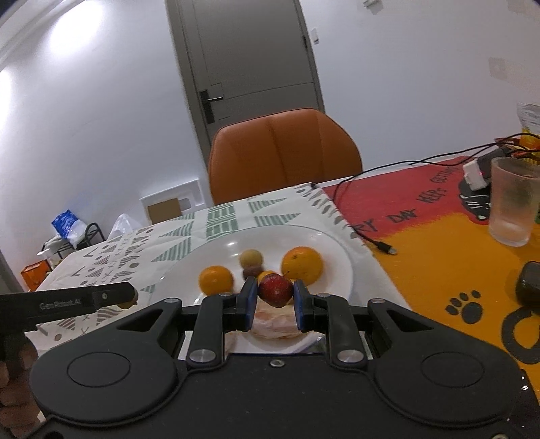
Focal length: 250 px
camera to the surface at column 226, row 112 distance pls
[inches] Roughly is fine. Roughly 60 in
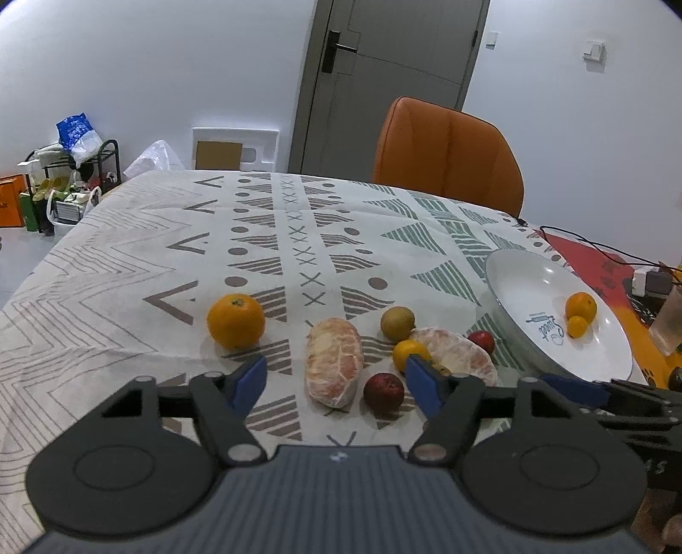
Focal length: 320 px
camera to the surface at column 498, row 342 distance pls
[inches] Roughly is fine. Roughly 10 in
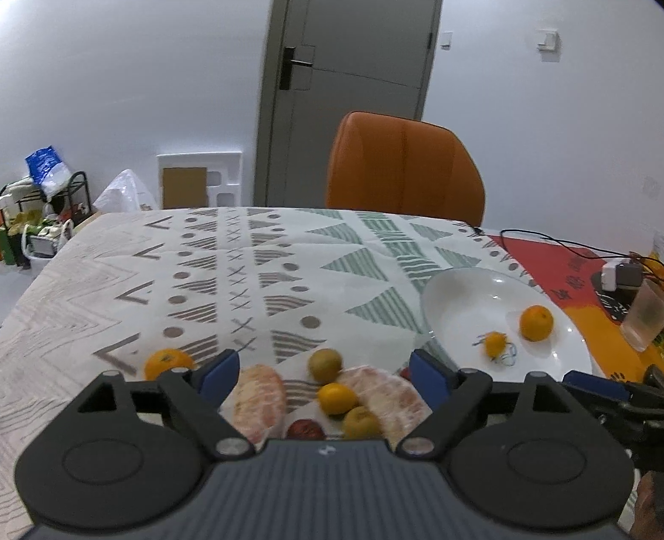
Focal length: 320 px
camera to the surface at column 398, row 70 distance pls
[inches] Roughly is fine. Roughly 57 in
